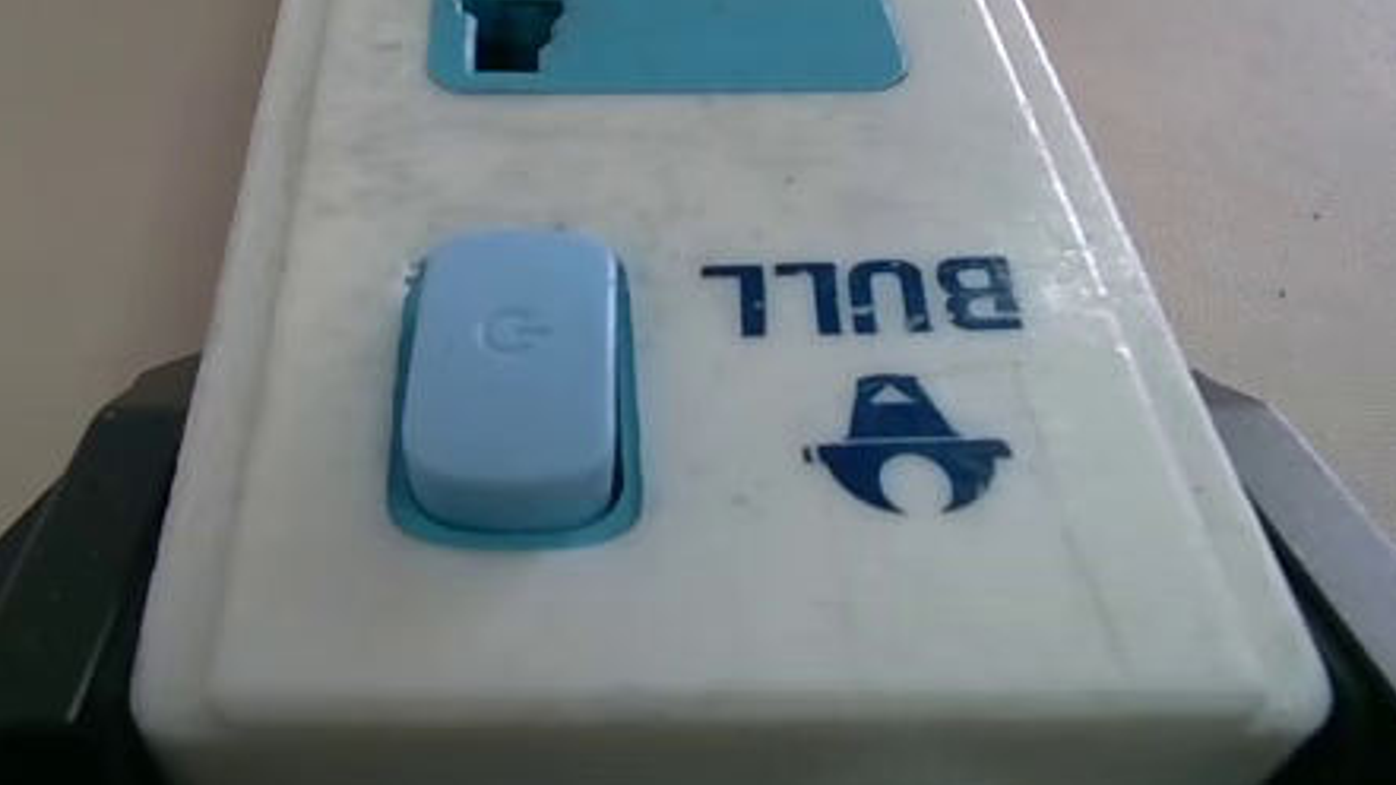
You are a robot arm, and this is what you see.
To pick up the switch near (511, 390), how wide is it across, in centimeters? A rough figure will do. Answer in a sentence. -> In reality, the switch near (511, 390) is 1 cm wide.
